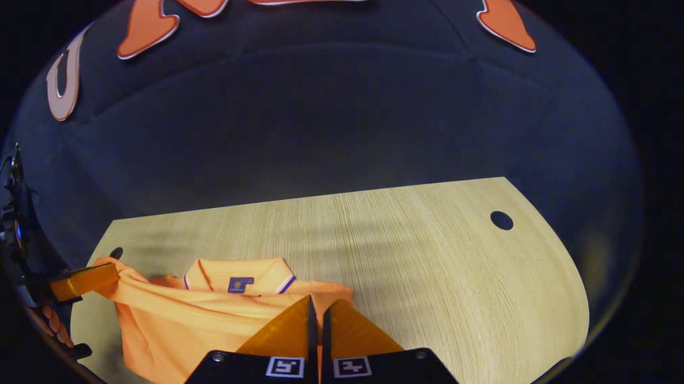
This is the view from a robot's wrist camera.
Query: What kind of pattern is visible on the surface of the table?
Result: A light wood grain
Query: Is the surface at <241, 121> nearer to the camera than the surface at <221, 216>, or the other way round?
Result: the surface at <241, 121>
Query: Where along the depth axis is the purple-trimmed collar at <237, 271>, counting from the camera? Measure in metres.
Result: 0.264 m
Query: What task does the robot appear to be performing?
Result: Handling or folding a garment
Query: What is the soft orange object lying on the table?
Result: It is a collared shirt.
